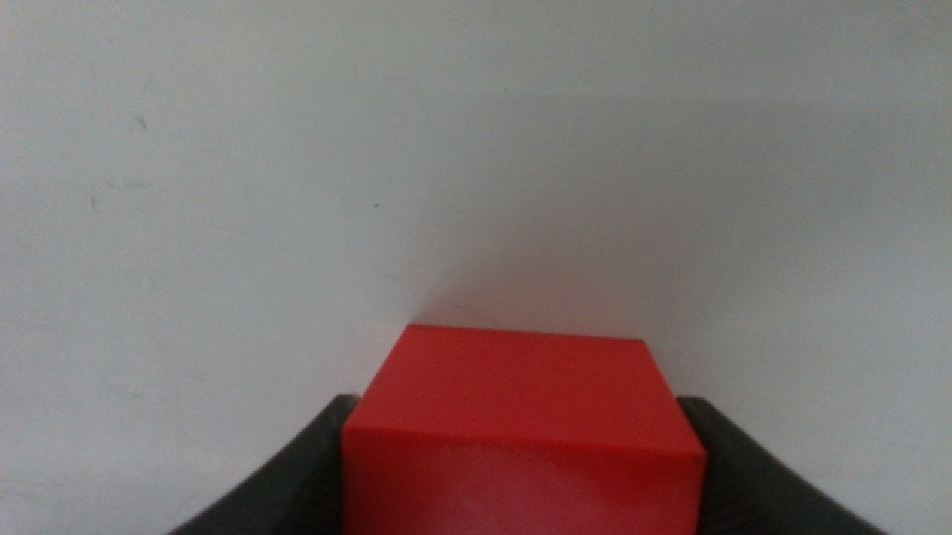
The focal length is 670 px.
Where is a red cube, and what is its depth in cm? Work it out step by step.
Position in the image: (521, 436)
Opposite edges: (342, 430), (690, 430)
Size in the image = 690 − 342 = 348 px
Real size ≈ 5.2 cm
Depth = focal length × real size / size in the image = 670 × 5.2 / 348 = 10.0 cm
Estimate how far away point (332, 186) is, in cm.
13.9
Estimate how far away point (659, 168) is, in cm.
13.4
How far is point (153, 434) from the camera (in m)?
0.154
